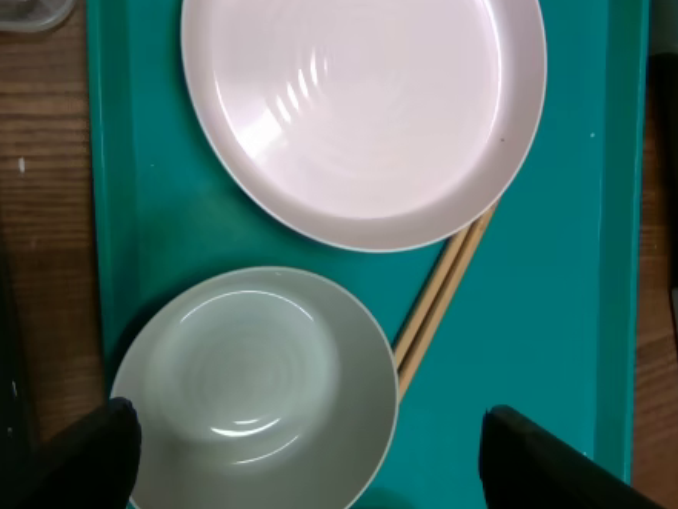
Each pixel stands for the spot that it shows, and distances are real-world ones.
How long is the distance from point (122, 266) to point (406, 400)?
6.48 inches

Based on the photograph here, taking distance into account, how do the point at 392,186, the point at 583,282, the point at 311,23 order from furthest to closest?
the point at 583,282
the point at 392,186
the point at 311,23

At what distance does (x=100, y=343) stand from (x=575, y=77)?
11.71 inches

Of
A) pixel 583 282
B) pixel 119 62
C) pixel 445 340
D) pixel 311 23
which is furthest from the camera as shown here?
pixel 583 282

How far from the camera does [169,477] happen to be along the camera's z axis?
0.210 meters

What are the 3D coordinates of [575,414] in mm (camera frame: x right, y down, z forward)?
(149, 101, 323)

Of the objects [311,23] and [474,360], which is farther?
[474,360]

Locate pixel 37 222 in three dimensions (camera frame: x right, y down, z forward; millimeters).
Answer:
(-130, -14, 207)

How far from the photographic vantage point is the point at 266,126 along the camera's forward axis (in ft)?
0.758

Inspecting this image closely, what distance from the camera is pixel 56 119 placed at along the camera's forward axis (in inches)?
8.13

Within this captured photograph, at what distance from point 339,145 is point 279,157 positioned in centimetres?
3.2

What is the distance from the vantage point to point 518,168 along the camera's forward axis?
26.5 centimetres

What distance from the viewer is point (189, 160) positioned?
22.5 centimetres

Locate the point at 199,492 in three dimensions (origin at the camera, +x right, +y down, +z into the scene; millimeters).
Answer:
(-61, 104, 215)

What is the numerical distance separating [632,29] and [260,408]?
11.84 inches

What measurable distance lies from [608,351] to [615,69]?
0.565ft

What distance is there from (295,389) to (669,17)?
0.301 meters

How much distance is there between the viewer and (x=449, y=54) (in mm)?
264

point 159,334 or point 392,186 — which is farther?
point 392,186

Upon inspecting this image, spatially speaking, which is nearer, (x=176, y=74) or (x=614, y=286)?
(x=176, y=74)

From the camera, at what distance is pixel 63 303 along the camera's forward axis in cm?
21.4

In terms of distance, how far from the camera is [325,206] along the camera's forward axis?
0.803ft

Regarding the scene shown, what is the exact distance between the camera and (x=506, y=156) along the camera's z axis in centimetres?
27.0
